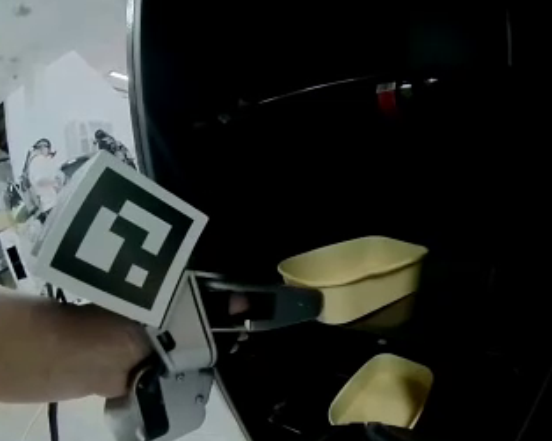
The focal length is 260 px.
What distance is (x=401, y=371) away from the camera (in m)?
0.336

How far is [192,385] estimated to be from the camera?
157mm

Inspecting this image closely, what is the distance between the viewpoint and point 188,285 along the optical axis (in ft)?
0.479

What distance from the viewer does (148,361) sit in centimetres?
14.1

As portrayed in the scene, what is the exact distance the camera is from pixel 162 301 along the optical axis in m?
0.136

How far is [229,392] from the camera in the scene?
31.6 cm

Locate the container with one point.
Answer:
[354, 274]

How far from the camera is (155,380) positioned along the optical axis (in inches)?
5.59
